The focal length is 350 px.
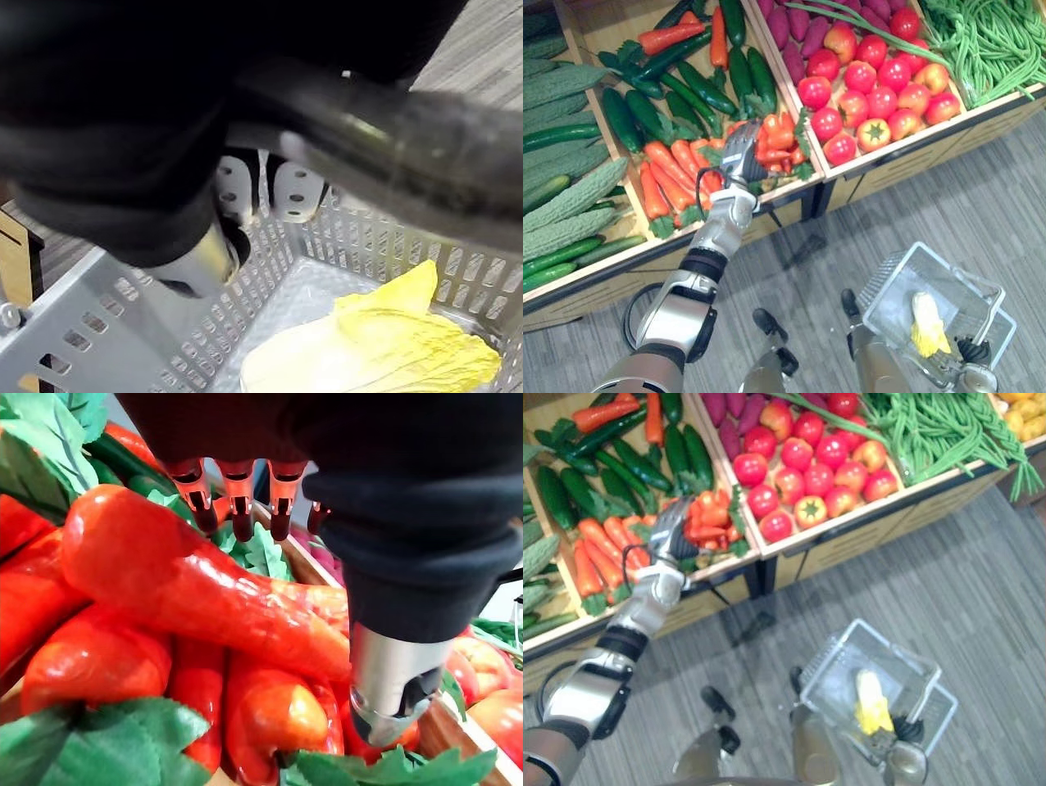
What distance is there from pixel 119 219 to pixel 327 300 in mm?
307

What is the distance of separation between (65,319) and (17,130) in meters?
0.164

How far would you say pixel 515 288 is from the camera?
0.831ft

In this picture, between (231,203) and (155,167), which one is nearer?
(155,167)

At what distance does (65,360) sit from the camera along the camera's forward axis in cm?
18.1

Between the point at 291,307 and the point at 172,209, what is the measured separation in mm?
302

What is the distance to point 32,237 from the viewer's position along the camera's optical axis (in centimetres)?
117.8

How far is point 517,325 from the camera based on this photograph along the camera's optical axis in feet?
0.838

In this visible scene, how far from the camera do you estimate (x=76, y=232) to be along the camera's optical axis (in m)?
0.069

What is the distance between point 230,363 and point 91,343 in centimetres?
15.9

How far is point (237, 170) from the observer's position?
0.094 m

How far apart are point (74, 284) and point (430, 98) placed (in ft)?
0.612

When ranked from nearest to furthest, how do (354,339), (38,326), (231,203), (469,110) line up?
(469,110) < (231,203) < (38,326) < (354,339)

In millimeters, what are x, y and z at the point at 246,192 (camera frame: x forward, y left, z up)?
(100, 4, 1)

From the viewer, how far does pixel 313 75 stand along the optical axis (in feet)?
0.212

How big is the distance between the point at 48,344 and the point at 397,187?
0.193 metres

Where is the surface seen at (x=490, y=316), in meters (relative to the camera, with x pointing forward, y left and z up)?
(0.278, -0.181, -0.095)

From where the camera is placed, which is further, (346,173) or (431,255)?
(431,255)

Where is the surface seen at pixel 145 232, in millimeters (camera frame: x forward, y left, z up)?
(71, 24, -8)

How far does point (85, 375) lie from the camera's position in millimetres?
195

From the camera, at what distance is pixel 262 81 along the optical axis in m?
0.065

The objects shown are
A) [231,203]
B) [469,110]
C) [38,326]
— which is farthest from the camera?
[38,326]

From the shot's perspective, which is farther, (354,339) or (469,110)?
(354,339)
